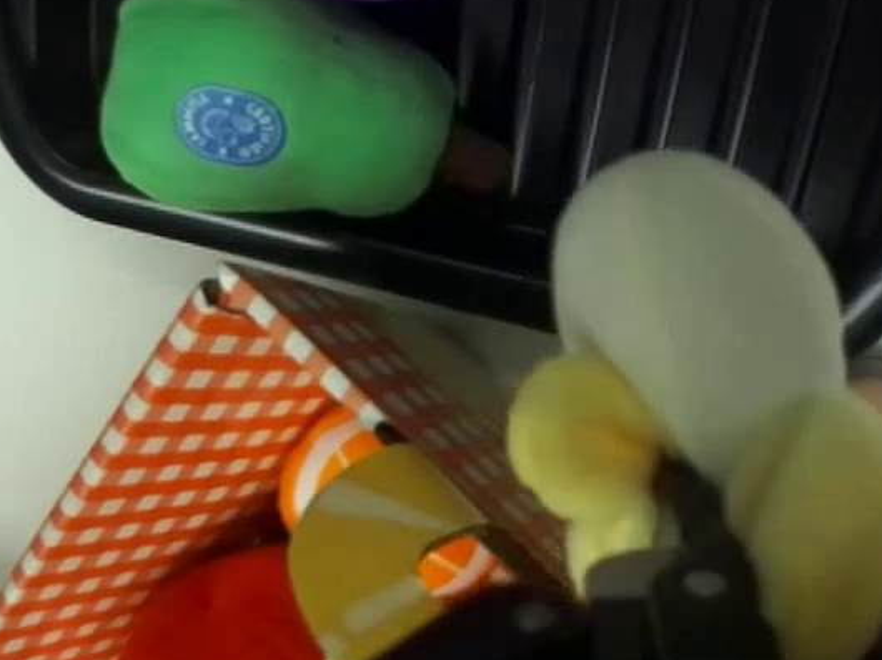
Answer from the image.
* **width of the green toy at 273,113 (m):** 0.077
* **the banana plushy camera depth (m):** 0.152
